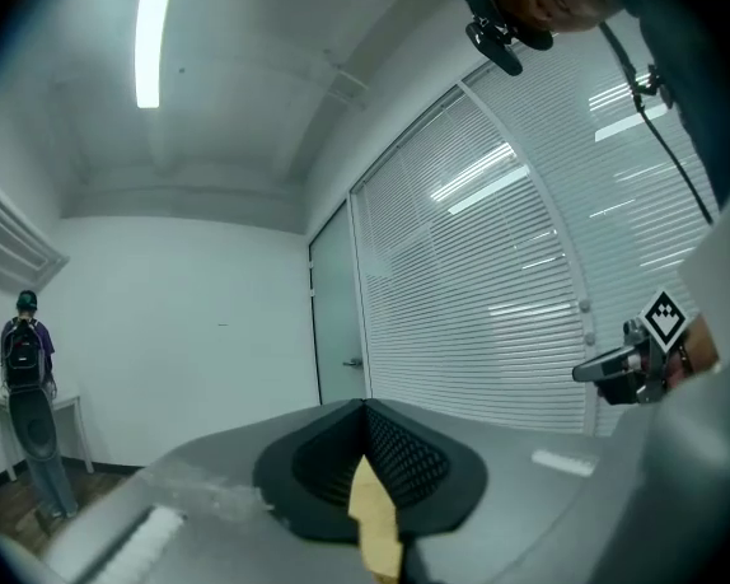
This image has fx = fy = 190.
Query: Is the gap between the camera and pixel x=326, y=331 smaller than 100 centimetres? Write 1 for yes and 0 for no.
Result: 0
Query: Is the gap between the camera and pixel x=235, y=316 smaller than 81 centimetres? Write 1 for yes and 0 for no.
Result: 0
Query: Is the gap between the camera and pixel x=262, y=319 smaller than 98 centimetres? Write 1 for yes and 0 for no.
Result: 0
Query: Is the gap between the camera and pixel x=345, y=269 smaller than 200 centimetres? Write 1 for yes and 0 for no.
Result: 1
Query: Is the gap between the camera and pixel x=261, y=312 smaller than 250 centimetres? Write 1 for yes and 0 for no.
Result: 1
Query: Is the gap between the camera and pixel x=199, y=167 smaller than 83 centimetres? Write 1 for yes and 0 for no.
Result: 0
